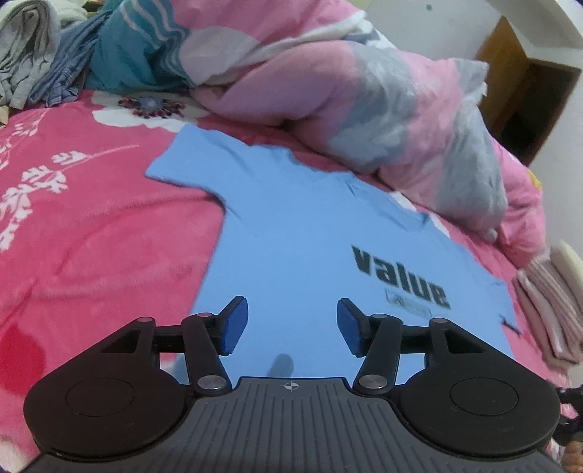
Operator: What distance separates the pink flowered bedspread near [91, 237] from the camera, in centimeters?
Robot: around 17.9 centimeters
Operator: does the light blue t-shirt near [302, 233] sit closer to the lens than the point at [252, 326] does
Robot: nope
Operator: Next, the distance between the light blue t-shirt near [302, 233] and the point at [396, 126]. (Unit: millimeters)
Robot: around 279 millimeters
